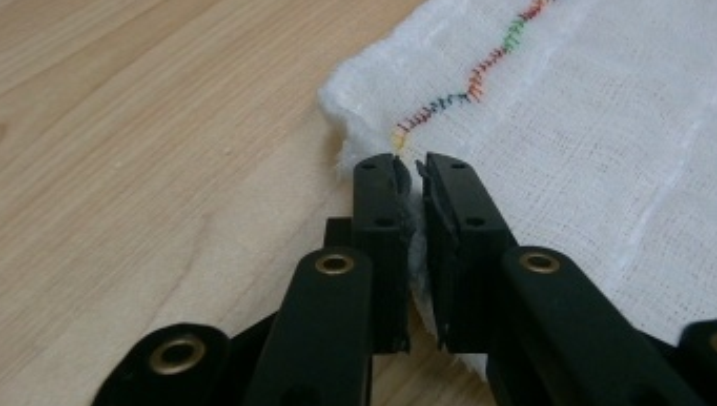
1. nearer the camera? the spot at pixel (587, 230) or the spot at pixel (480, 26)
The spot at pixel (587, 230)
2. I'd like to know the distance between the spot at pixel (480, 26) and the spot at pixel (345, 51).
42 millimetres
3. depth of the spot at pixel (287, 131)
129 millimetres
